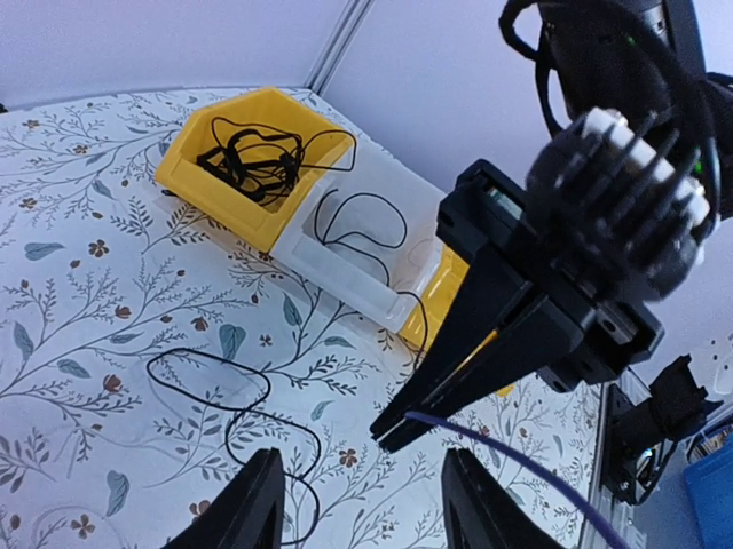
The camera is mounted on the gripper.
### Quick check: is the gripper on the right side of the yellow bin near column 270, row 108? Write 1 for yes and 0 for no.
1

### Judging by the image, which way, down or up, should the yellow bin near column 270, row 108 go to reach the white bin near column 352, row 277?
Down

